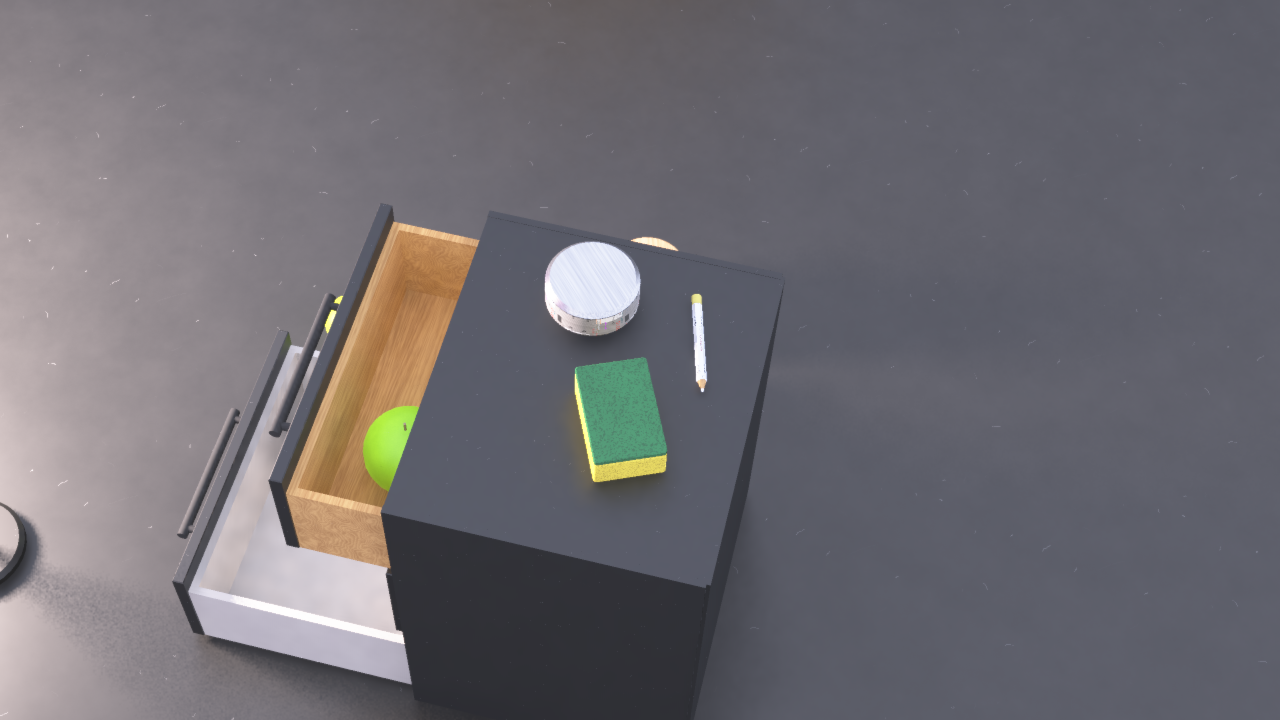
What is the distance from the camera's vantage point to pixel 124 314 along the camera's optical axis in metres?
2.11

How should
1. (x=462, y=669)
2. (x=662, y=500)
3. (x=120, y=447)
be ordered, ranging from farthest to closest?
1. (x=120, y=447)
2. (x=462, y=669)
3. (x=662, y=500)

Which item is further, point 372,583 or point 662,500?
point 372,583

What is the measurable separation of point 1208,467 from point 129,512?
3.926 feet

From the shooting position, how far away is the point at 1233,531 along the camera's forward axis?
79.10 inches

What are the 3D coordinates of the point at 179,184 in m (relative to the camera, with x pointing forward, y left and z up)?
(2.219, 0.561, 0.214)

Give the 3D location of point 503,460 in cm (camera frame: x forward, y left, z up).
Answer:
(155.8, 11.7, -8.6)

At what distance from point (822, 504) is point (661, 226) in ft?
1.37

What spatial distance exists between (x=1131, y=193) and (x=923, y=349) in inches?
14.43

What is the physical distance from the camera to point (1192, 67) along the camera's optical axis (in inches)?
93.66

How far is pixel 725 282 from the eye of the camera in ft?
5.47

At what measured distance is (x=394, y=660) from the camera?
5.999ft

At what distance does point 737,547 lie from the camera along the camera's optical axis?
1.98m

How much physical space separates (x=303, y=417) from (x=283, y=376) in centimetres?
37.6

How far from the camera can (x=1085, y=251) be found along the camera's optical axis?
2211mm

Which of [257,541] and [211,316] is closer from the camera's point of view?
[257,541]

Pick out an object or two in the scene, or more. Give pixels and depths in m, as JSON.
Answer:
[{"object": "can", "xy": [592, 288], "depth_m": 1.615}]

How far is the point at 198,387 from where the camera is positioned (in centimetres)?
206.4
